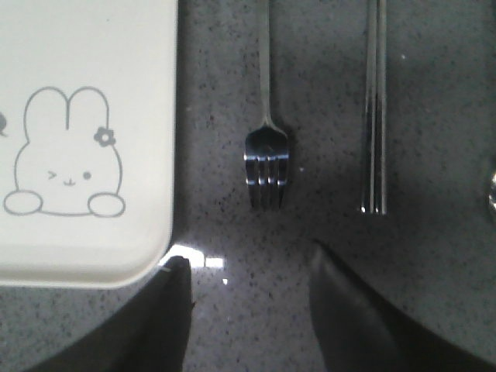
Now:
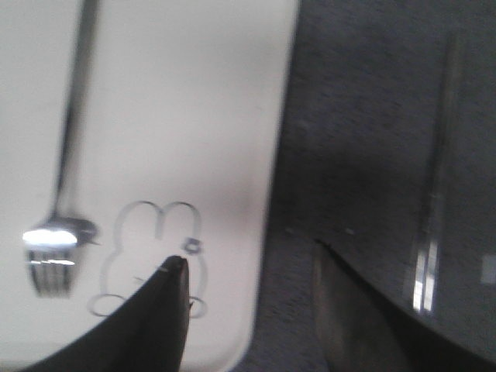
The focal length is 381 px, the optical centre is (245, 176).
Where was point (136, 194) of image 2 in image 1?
[38, 80]
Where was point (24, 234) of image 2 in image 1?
out of view
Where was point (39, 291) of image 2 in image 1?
out of view
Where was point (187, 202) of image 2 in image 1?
[94, 87]
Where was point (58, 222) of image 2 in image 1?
out of view
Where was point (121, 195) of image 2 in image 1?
[22, 82]
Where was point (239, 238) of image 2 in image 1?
[150, 126]
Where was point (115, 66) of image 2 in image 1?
out of view
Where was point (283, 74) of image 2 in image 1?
out of view
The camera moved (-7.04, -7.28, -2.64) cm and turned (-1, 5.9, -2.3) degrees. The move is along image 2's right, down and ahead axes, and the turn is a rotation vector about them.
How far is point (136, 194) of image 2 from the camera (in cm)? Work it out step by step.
Match in image 1: (38, 80)
Lens distortion: small
Without the rotation = (38, 80) rotated by (1, -5.9, 2.3) degrees = (-13, 57)
Parallax in x = -13 - 136 = -149 px
Pixels from centre = -13 - 245 = -258 px
Depth = (focal length * move right - pixels from centre * move ahead) / parallax = (381 * (-7.04) - (-258) * (-2.64)) / (-149) = (-2682.24 - 681.12) / (-149) = -3363.36 / (-149) = 22.6 cm
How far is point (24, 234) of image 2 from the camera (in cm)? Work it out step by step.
Match in image 1: out of view, so can't triangulate
Depth by eye ≈ 22.2 cm
